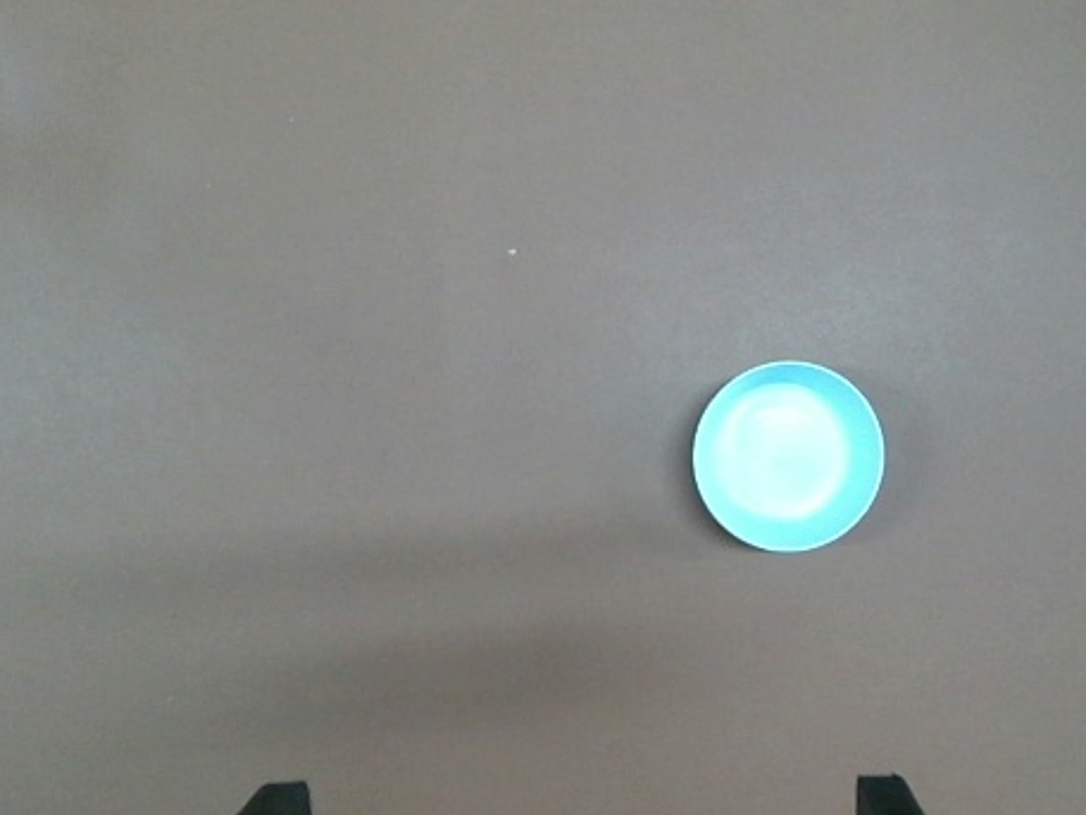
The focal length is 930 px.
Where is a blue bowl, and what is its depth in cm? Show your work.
Location: (787, 442)
Edges: (694, 457), (882, 457)
Size in the image = 882 - 694 = 188 px
Physical size ~ 12.3 cm
Distance = focal length * physical size / size in the image = 930 * 12.3 / 188 = 60.8 cm
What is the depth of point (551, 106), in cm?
61.2
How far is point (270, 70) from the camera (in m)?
0.62
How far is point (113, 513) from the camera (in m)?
0.64
